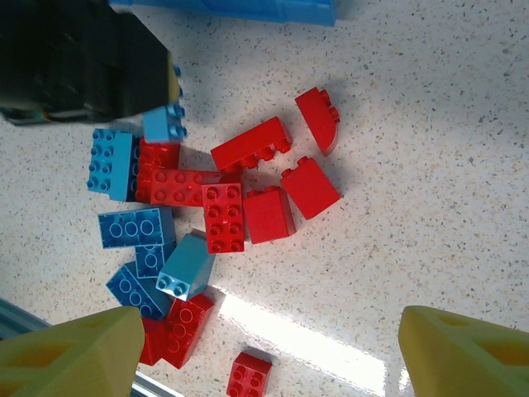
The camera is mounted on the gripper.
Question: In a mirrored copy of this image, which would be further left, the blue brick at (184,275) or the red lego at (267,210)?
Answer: The red lego

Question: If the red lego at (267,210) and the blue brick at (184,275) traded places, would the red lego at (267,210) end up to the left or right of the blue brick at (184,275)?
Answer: Left

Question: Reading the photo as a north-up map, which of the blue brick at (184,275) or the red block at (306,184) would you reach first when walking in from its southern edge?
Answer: The blue brick

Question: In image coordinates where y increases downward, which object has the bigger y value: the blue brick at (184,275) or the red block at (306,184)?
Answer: The blue brick

